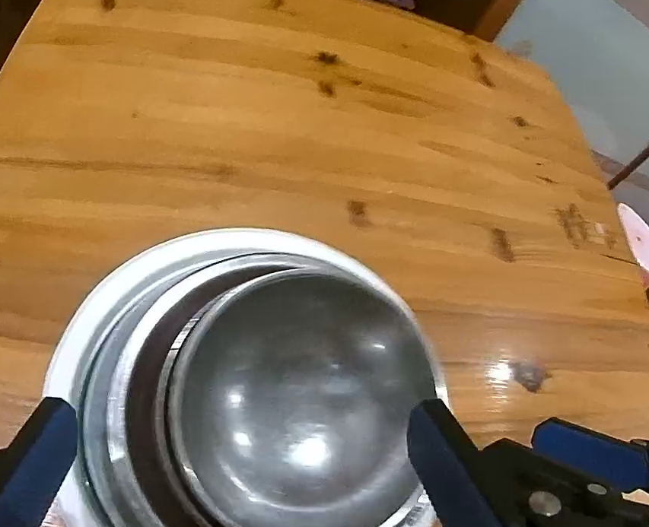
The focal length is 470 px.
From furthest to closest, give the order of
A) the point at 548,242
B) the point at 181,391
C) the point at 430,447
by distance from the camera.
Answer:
the point at 548,242 > the point at 181,391 > the point at 430,447

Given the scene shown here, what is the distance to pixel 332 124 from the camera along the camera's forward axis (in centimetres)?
38.2

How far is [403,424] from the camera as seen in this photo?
0.187 meters

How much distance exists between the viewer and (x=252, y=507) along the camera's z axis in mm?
152

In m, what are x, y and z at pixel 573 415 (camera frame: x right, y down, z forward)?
(0.211, 0.119, 0.334)

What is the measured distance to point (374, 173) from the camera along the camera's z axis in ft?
1.216

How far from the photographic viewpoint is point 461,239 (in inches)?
14.57

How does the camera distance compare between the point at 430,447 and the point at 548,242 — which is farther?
the point at 548,242

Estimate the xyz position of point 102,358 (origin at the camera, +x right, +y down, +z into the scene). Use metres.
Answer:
(-0.107, 0.046, 0.206)

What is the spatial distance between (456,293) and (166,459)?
250 mm

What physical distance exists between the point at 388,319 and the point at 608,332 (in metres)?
0.324

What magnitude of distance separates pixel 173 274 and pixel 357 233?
5.45 inches

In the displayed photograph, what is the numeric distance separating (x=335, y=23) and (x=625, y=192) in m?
1.415

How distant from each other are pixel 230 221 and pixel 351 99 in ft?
0.597

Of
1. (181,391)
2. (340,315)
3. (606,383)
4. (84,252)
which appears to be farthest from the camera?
(606,383)

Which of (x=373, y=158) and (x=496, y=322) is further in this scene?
(x=373, y=158)

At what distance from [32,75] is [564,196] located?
0.530 meters

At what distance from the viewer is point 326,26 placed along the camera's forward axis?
1.504ft

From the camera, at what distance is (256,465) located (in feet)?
0.529

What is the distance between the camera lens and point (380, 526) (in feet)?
0.535

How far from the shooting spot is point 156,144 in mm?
312

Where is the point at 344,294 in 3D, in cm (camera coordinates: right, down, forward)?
(0.8, 1.3, 19.4)

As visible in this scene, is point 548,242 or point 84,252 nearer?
point 84,252
